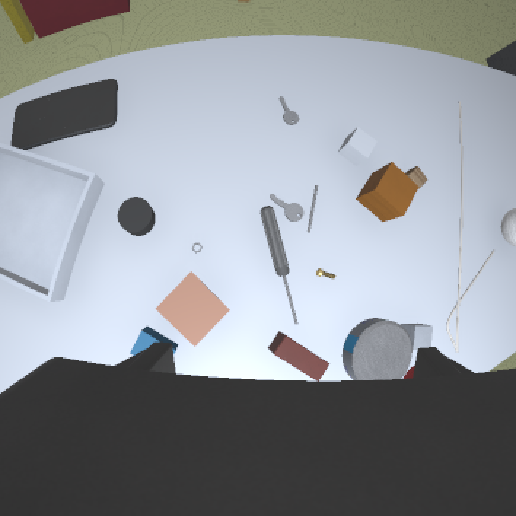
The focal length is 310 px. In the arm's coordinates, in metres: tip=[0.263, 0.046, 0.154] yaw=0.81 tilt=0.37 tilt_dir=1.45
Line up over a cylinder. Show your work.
Cylinder: pixel (136, 216)
Going straight down, the gripper lands at: (232, 311)
Gap right in the picture ≈ -0.102 m
Gap up in the picture ≈ 0.093 m
Picture right, in the arm's axes = (cos(yaw), sin(yaw)) = (cos(0.81), sin(0.81)) = (0.689, 0.724)
Picture up, in the arm's axes = (-sin(yaw), cos(yaw)) = (-0.724, 0.689)
Move = gap right · picture right + gap up · picture up = -0.102 · (0.689, 0.724) + 0.093 · (-0.724, 0.689) = (-0.138, -0.010) m
New position = tip + move = (0.263, 0.046) + (-0.138, -0.010) = (0.125, 0.036) m
Length of the move = √((-0.138)² + (-0.010)²) = 0.138 m
Already lined up (within 0.02 m)? 0.138 ≥ 0.02, so no
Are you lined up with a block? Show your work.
Block: pixel (193, 308)
Going straight down, the gripper lands at: (232, 311)
Gap right in the picture ≈ -0.041 m
Gap up in the picture ≈ 0.005 m
Picture right, in the arm's axes = (cos(yaw), sin(yaw)) = (cos(0.81), sin(0.81)) = (0.689, 0.724)
Picture up, in the arm's axes = (-sin(yaw), cos(yaw)) = (-0.724, 0.689)
Move = gap right · picture right + gap up · picture up = -0.041 · (0.689, 0.724) + 0.005 · (-0.724, 0.689) = (-0.032, -0.026) m
New position = tip + move = (0.263, 0.046) + (-0.032, -0.026) = (0.231, 0.020) m
Length of the move = √((-0.032)² + (-0.026)²) = 0.041 m
Lined up (within 0.02 m)? 0.041 ≥ 0.02, so no
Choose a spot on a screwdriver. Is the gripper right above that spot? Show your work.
Screwdriver: pixel (277, 248)
Going straight down, the gripper lands at: (232, 311)
Gap right in the picture ≈ 0.045 m
Gap up in the picture ≈ 0.068 m
Picture right, in the arm's axes = (cos(yaw), sin(yaw)) = (cos(0.81), sin(0.81)) = (0.689, 0.724)
Picture up, in the arm's axes = (-sin(yaw), cos(yaw)) = (-0.724, 0.689)
Move = gap right · picture right + gap up · picture up = 0.045 · (0.689, 0.724) + 0.068 · (-0.724, 0.689) = (-0.018, 0.079) m
New position = tip + move = (0.263, 0.046) + (-0.018, 0.079) = (0.245, 0.125) m
Length of the move = √((-0.018)² + 0.079²) = 0.081 m
Lined up (within 0.02 m)? 0.081 ≥ 0.02, so no
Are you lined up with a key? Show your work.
Key: pixel (289, 209)
Going straight down, the gripper lands at: (232, 311)
Gap right in the picture ≈ 0.061 m
Gap up in the picture ≈ 0.115 m
Picture right, in the arm's axes = (cos(yaw), sin(yaw)) = (cos(0.81), sin(0.81)) = (0.689, 0.724)
Picture up, in the arm's axes = (-sin(yaw), cos(yaw)) = (-0.724, 0.689)
Move = gap right · picture right + gap up · picture up = 0.061 · (0.689, 0.724) + 0.115 · (-0.724, 0.689) = (-0.041, 0.123) m
New position = tip + move = (0.263, 0.046) + (-0.041, 0.123) = (0.222, 0.169) m
Length of the move = √((-0.041)² + 0.123²) = 0.130 m
Lined up (within 0.02 m)? 0.130 ≥ 0.02, so no
